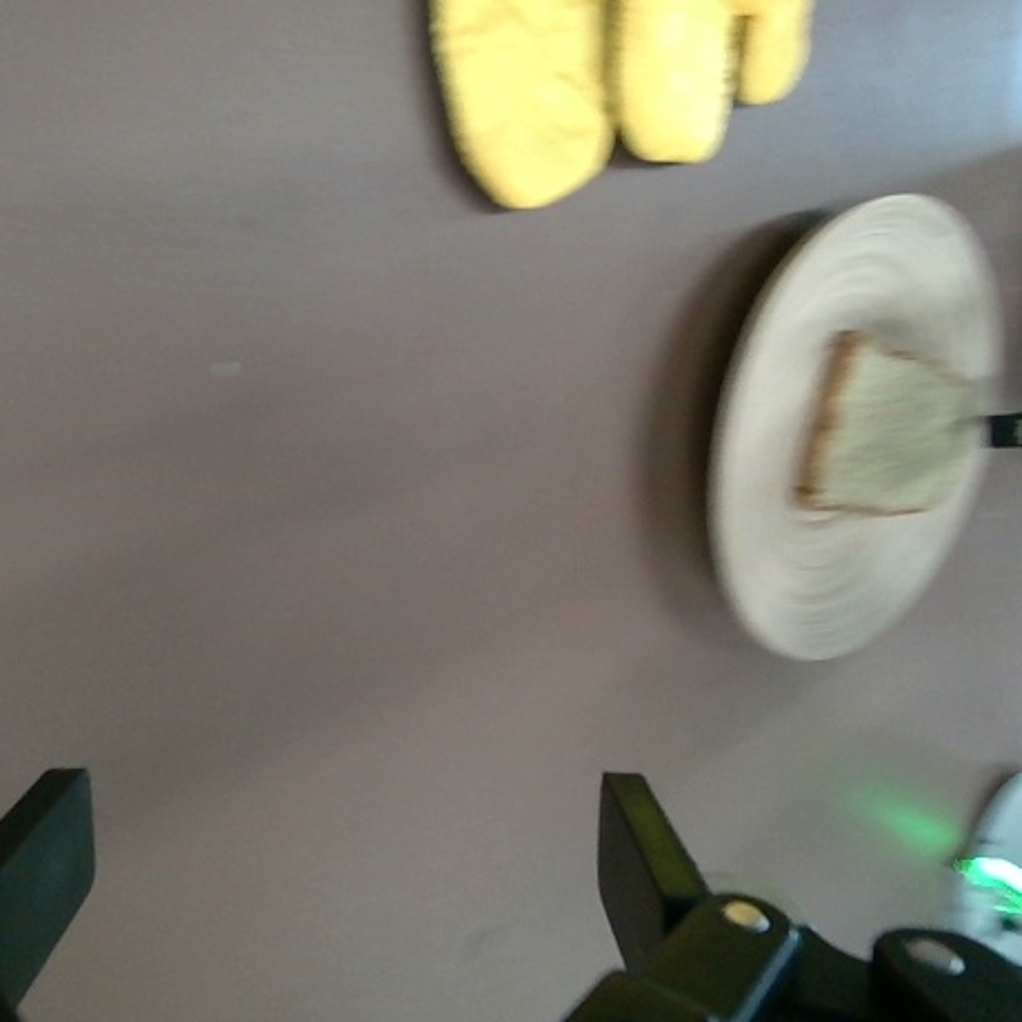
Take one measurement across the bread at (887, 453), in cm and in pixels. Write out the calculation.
Actual size ~ 11.8 cm
Edges: (873, 513), (913, 353)
Size in pixels = sqrt((913 - 873)**2 + (513 - 353)**2) = 165 px
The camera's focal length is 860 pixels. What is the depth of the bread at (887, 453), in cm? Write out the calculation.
Depth = focal length * actual size / size in pixels = 860 * 11.8 / 165 = 61.5 cm
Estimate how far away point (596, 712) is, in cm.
53.4
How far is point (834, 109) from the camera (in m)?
0.54
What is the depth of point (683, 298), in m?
0.50
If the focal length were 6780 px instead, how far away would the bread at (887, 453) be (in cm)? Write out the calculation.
Depth = focal length * actual size / size in pixels = 6780 * 11.8 / 165 = 484.9 cm
